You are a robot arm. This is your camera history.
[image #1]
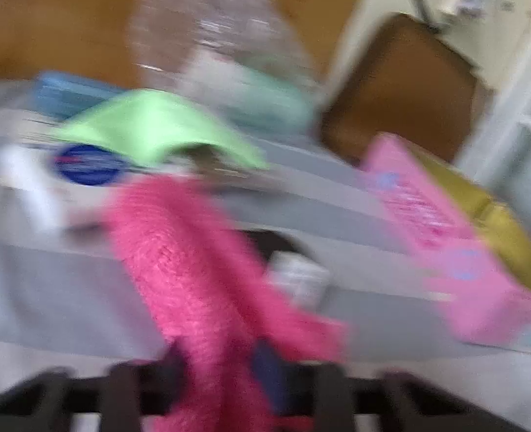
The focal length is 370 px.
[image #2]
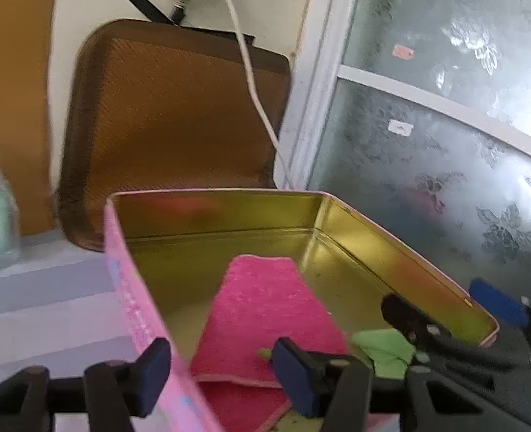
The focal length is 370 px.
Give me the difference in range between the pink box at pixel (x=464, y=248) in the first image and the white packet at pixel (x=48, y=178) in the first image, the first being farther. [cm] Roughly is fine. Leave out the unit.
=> 12
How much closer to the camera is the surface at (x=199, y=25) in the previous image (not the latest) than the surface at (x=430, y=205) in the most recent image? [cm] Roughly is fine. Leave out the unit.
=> 11
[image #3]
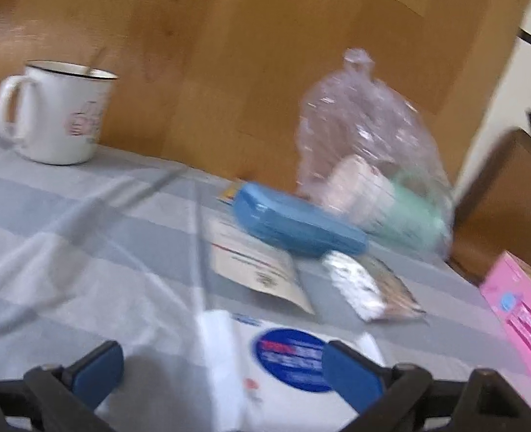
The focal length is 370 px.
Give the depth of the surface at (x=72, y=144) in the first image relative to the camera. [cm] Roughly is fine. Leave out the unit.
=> 22
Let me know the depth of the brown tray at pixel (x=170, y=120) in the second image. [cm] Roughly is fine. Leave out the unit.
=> 48
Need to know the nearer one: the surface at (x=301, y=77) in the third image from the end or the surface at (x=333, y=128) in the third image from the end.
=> surface at (x=301, y=77) in the third image from the end
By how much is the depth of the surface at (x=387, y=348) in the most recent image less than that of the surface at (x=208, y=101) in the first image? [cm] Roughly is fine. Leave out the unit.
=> 17
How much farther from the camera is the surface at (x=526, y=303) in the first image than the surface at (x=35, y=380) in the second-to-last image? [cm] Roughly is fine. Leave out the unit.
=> 18
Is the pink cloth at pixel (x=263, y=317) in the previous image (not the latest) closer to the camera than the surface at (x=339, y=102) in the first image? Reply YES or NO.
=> YES
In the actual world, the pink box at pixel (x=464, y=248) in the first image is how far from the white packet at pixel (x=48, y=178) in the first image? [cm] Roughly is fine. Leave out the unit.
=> 33
